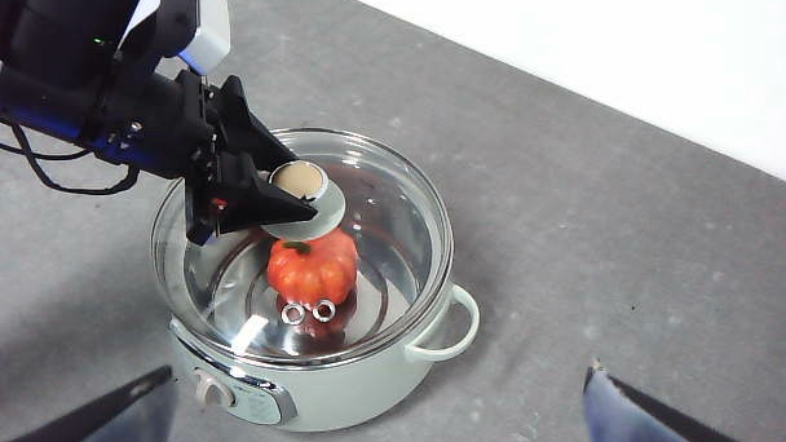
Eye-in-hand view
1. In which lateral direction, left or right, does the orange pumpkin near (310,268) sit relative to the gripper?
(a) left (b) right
a
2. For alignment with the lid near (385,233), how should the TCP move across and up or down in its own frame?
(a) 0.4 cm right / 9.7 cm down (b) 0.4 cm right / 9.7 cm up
a
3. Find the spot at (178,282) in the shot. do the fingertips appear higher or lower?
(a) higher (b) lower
b
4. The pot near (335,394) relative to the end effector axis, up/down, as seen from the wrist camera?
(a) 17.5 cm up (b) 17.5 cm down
b
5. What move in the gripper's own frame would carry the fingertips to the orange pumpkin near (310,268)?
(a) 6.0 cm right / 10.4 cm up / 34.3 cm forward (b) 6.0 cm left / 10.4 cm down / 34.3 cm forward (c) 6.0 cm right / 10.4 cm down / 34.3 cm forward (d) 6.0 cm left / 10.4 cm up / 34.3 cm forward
b
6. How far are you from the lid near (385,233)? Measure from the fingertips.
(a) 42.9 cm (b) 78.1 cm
a
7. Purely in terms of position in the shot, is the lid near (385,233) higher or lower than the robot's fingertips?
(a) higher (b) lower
a
